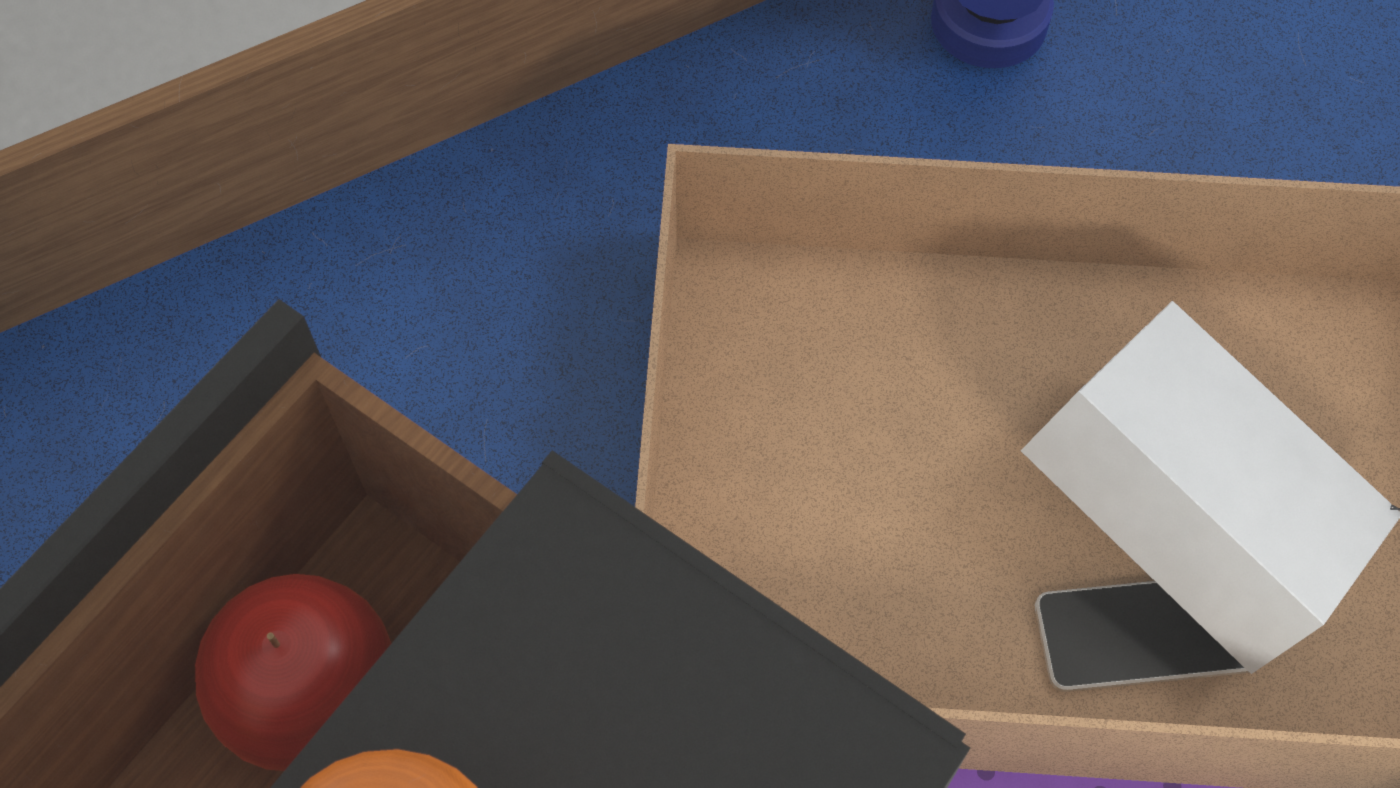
I need to know which is nearer the camera, the phone seen at <1124, 638> or the point at <237, 730>.
Answer: The point at <237, 730> is closest.
How much more distant from the viewpoint is the point at <649, 414> than the point at <252, 593> (cm)? No need to be exact.
Answer: by 46 cm
Work out how far the point at <1221, 637> is from the camera's viewpoint. In cm, please. No need to be exact.
Answer: The depth is 110 cm.
Guess how far the box seen at <1214, 488> is from the lens. In cm, please. No need to be exact.
Answer: Maybe 107 cm.
From where this photo was taken, how far away is the point at <893, 670> (cm)? No need to be exact.
Answer: 114 cm from the camera.
Under 80 cm from the camera, the point at <1069, 374>?
Answer: No.
